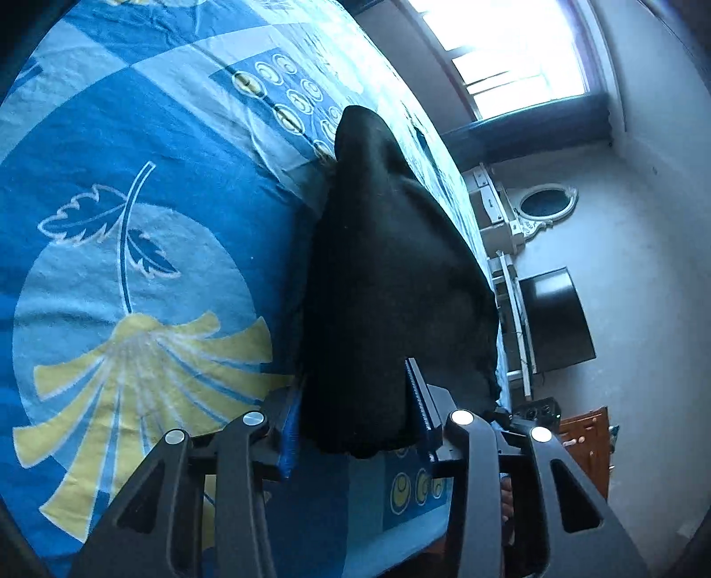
So how far away from us is the creased printed cotton-like bedsheet at 156,134 in this picture (centimetres)? Round it. Reply in plain English.
It's about 9 cm away.
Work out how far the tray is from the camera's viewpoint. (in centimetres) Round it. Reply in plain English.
This photo doesn't show any tray.
What depth would a depth sensor at the camera report for the spot at 538,158 (centimetres)? Round it. Reply in plain English.
257 cm or so.
Compare the depth of the spot at 544,244 and the soft black fabric pants. Which is farther? Reply in plain English.
It's the spot at 544,244.
does the spot at 433,212 sit further than 10 cm away from the lens
True or false?
True
